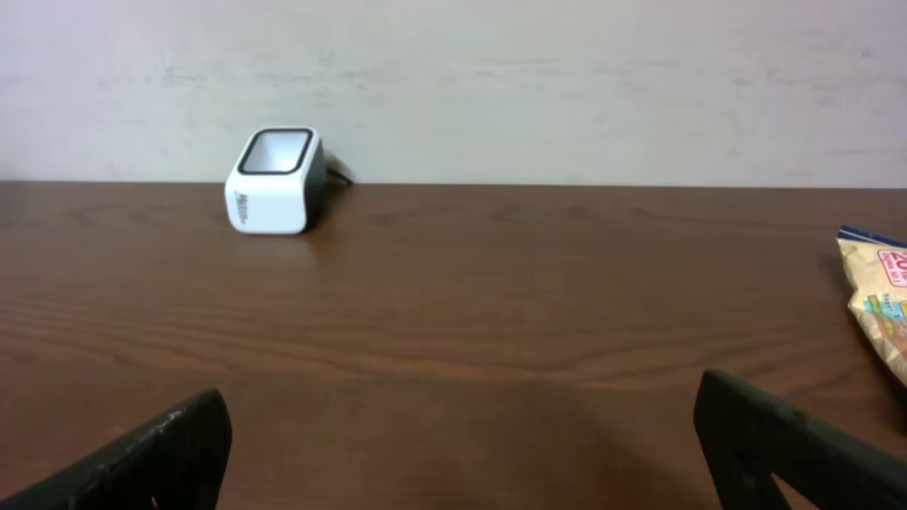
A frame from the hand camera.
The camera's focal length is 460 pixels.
Robot, how far are your fingertips from the packet near <873, 254>? Roughly is fine. Spell it out.
=> Four hundred forty-nine millimetres.
